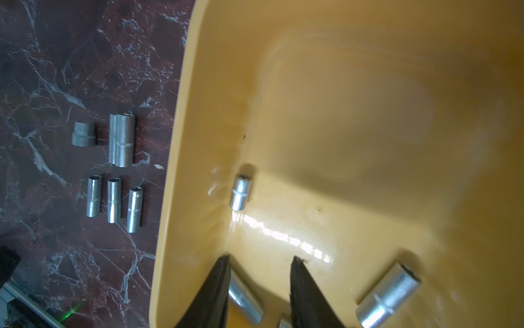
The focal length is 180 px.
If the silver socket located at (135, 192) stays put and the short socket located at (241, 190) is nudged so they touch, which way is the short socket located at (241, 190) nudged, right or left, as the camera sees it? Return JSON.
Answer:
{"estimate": "left"}
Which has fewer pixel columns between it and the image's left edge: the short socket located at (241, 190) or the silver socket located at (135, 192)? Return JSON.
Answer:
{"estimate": "the silver socket"}
